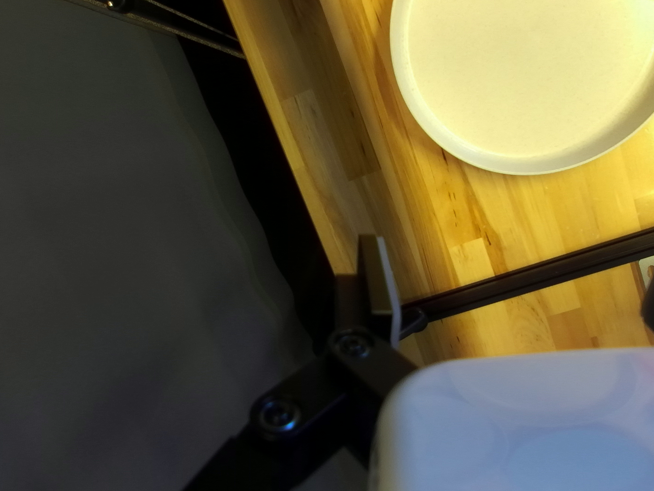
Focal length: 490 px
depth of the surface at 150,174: 0.497m
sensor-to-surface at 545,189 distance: 0.467m
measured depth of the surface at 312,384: 0.100m
